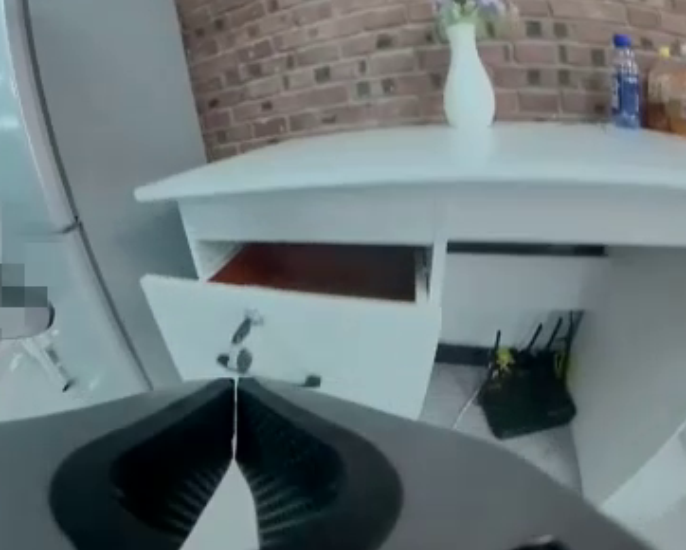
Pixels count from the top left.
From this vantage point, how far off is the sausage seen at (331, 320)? no sausage visible
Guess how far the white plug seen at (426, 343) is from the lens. no white plug in view
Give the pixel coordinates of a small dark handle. (241, 329)
